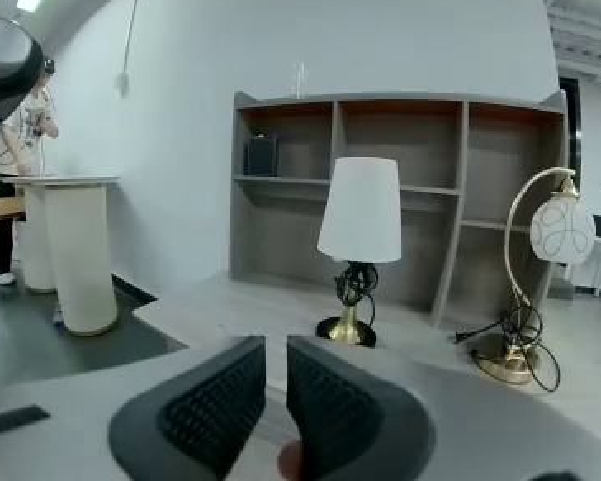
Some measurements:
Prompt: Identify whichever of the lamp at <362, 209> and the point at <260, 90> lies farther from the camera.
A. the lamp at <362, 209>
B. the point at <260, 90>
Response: B. the point at <260, 90>

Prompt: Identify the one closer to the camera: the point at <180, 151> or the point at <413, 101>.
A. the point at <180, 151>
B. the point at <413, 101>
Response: B. the point at <413, 101>

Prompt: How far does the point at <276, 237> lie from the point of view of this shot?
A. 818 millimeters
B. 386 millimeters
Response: A. 818 millimeters

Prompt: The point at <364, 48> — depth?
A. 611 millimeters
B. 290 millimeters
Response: A. 611 millimeters

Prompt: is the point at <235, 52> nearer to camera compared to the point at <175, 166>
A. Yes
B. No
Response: A. Yes

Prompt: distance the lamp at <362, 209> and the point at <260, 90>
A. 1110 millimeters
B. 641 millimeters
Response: B. 641 millimeters

